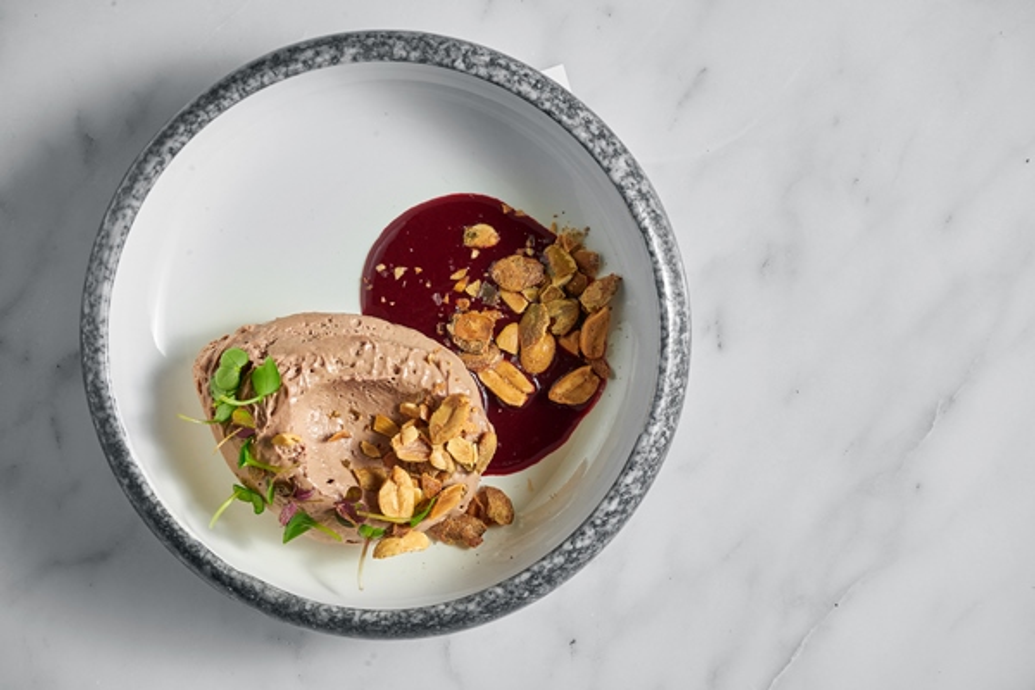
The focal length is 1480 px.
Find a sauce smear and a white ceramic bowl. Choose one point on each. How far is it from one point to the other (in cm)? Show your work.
Sauce smear: at (433, 304), depth: about 45.5 cm
White ceramic bowl: at (309, 249), depth: about 45.3 cm
Gap in the image plane: about 4.2 cm
Depth gap = 45.5 - 45.3 = 0.2 cm
Distance = sqrt(gap in the image plane^2 + depth gap^2) = sqrt(4.2^2 + 0.2^2) = 4.2 cm
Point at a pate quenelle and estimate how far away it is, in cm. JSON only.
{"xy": [356, 426], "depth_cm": 43.5}
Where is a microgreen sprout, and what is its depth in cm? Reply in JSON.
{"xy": [235, 380], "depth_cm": 42.1}
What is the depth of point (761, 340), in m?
0.47
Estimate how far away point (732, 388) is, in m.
0.47
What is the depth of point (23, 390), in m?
0.47
